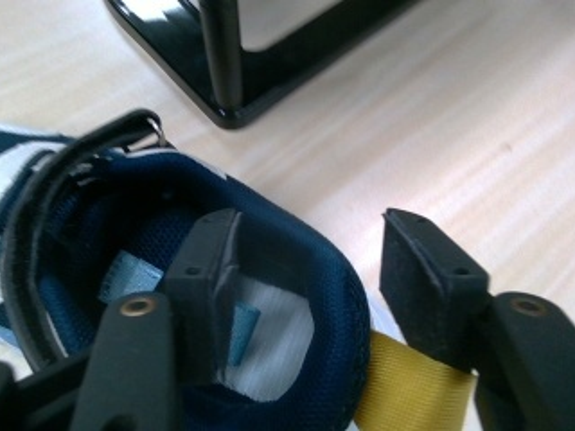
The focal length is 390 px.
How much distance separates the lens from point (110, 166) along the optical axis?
144mm

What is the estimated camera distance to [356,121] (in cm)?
22.4

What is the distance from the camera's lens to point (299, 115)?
0.222 metres

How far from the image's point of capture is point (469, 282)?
0.074 meters

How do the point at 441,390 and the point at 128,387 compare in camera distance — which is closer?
the point at 128,387

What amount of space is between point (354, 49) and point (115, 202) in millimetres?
172

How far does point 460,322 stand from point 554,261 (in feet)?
0.538

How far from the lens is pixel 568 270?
201 millimetres

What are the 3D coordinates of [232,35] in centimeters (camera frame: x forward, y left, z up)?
(16.2, 2.3, 7.6)

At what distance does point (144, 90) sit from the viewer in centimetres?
21.9

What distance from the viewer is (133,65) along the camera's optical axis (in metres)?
0.225

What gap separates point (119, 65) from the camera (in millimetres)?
224

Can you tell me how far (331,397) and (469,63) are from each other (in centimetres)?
23.1

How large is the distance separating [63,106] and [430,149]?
20.6 centimetres

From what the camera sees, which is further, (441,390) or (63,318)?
(63,318)

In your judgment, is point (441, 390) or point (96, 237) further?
point (96, 237)

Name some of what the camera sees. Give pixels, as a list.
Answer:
- shoe (0, 180)

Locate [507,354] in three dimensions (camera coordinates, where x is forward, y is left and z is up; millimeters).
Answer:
(61, -34, -22)
